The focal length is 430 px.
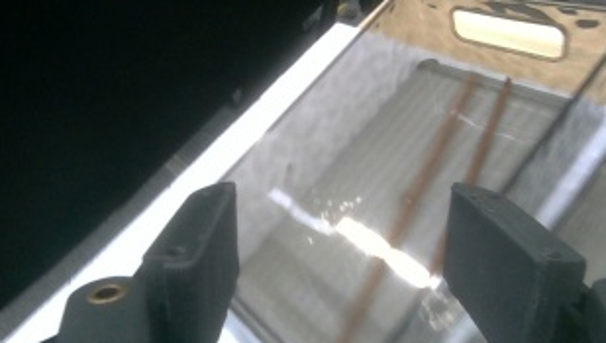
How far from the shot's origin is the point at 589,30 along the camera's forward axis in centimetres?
25.6

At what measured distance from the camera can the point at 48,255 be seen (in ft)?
3.705

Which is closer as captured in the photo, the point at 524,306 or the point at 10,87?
the point at 524,306

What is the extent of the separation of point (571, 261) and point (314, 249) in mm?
249

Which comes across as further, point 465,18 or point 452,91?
point 452,91

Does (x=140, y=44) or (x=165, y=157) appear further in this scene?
(x=165, y=157)

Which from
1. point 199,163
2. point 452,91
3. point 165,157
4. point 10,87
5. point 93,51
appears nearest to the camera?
point 452,91

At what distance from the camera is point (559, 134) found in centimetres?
22.1

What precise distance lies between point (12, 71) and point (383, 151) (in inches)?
34.39

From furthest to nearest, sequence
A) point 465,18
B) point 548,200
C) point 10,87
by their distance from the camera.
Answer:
1. point 10,87
2. point 465,18
3. point 548,200

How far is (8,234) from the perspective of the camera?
3.396ft

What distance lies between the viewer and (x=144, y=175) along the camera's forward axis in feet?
3.979

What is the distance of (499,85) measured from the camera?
1.096ft

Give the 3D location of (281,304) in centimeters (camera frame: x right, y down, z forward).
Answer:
(-1.5, 9.3, 29.3)

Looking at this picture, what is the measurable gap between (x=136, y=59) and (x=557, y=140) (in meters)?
1.002

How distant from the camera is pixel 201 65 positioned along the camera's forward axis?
1.160 meters

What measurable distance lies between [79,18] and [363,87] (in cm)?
81.5

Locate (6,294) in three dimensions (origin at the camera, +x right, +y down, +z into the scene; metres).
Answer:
(-0.778, 0.325, 1.103)

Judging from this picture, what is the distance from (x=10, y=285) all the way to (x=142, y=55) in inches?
27.22

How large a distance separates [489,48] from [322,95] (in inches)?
5.19

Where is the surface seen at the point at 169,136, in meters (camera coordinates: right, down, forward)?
(-0.376, -0.099, 1.206)

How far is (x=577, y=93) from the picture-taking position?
8.48 inches

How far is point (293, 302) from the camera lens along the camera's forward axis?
0.953 ft
